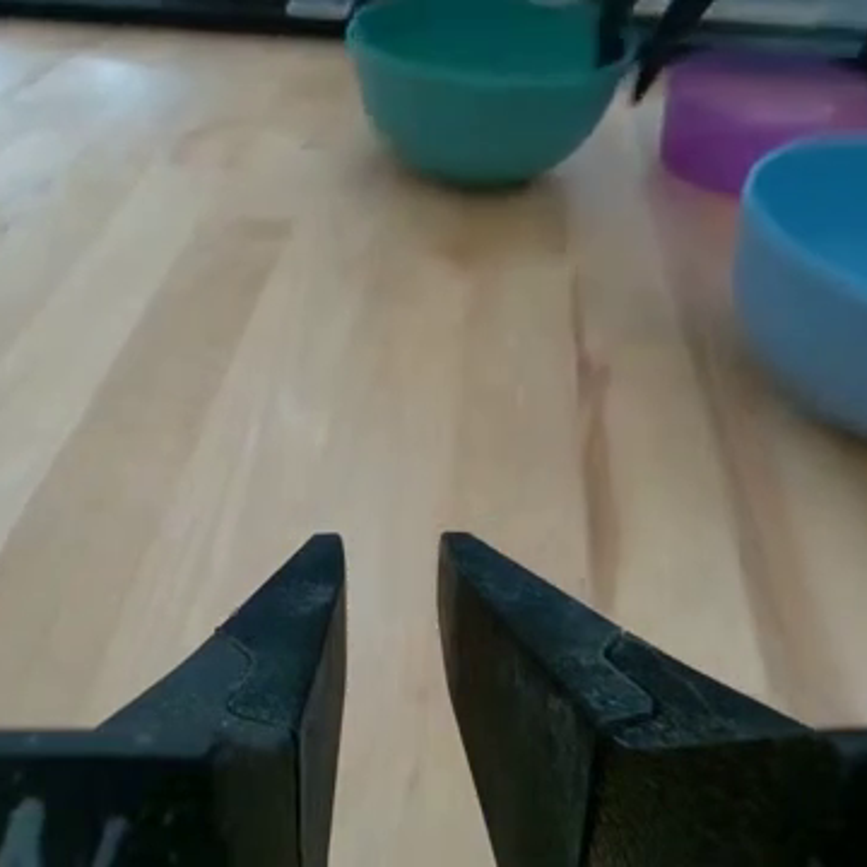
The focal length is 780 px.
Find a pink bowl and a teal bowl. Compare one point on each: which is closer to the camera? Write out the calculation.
Pink bowl: pixel (793, 99), depth ~ 45.3 cm
Teal bowl: pixel (485, 83), depth ~ 35.2 cm
Compare the depths: 35.2 < 45.3
Answer: teal bowl
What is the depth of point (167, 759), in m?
0.04
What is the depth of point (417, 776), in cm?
20.0
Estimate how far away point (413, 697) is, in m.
0.22
